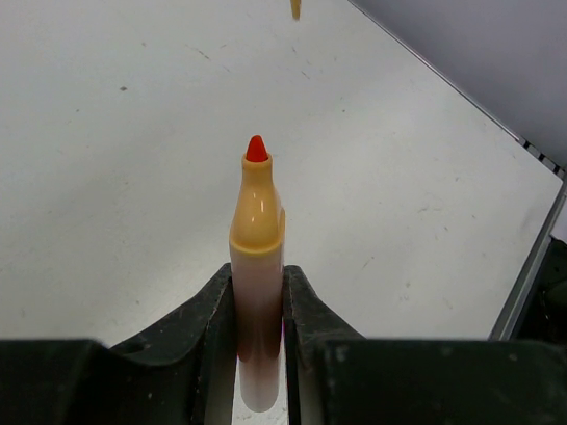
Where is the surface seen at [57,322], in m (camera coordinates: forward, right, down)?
(0.325, -0.185, 0.090)

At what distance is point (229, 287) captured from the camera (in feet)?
0.39

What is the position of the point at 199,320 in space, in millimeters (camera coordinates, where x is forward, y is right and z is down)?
(91, -19, 24)

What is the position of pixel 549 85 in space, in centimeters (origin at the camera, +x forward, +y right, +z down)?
(60.1, 38.7, -18.4)

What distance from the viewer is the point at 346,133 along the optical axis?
51.7 centimetres

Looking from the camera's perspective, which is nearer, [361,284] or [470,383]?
[470,383]

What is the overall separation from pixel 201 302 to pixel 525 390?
0.08 meters

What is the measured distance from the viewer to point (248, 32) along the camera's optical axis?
0.55 metres

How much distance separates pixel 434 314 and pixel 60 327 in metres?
0.36

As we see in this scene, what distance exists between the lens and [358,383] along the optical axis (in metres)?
0.03

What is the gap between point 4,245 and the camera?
0.34 meters

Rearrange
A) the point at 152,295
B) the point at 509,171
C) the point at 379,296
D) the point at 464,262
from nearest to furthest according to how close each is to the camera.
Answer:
1. the point at 152,295
2. the point at 379,296
3. the point at 464,262
4. the point at 509,171

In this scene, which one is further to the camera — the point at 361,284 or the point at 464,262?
the point at 464,262

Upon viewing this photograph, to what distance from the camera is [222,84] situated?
0.49 meters

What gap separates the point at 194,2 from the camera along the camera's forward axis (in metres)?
0.54

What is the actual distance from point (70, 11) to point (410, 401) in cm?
56.6

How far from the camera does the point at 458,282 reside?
467 millimetres

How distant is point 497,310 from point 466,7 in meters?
0.43

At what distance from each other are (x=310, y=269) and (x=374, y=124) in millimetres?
230

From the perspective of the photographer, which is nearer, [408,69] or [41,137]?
[41,137]

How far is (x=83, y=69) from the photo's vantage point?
442 millimetres

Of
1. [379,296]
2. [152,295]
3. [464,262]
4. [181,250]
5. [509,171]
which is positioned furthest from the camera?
[509,171]

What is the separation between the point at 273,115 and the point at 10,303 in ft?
1.08
